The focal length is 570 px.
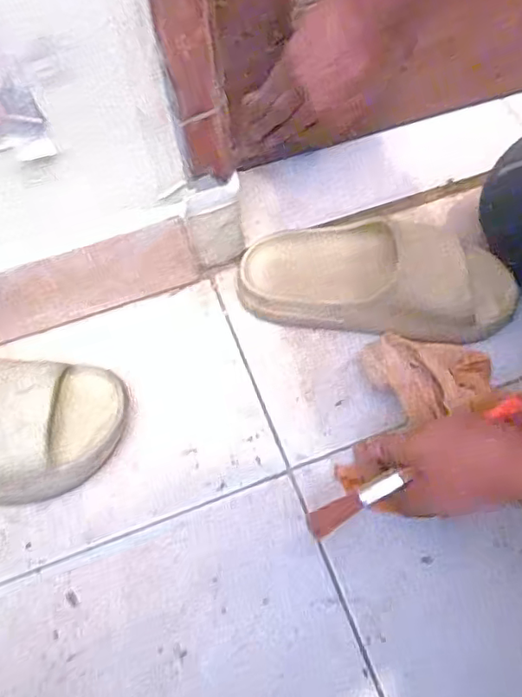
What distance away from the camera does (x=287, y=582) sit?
1.487ft

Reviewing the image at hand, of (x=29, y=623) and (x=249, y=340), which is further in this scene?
(x=249, y=340)

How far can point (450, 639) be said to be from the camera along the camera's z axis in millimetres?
435

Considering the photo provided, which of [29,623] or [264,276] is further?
[264,276]

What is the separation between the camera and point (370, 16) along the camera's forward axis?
0.506m

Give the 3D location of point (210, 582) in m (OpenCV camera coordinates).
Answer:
(-0.039, 0.184, 0.455)

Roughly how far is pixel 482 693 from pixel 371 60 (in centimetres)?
55.0

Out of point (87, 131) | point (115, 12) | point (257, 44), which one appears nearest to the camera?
point (115, 12)

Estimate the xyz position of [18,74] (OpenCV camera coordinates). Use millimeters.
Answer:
(-147, -167, 343)

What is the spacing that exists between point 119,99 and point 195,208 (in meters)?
0.129

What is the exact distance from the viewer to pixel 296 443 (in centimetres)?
50.3

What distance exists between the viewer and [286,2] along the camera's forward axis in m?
0.464

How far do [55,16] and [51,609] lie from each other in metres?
0.410

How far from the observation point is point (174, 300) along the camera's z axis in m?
0.576

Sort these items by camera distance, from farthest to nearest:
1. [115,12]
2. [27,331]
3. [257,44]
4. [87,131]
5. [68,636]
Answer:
[27,331], [257,44], [68,636], [87,131], [115,12]

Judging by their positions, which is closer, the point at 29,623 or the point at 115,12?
the point at 115,12

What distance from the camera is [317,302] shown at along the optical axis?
1.702 ft

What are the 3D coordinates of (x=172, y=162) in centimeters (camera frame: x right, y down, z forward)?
(-7.0, -14.7, 44.7)

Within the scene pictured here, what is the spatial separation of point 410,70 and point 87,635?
1.943 feet

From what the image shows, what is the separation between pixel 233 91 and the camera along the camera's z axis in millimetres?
505

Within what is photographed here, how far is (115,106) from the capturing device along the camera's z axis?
385 mm

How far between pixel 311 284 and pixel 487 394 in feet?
0.597
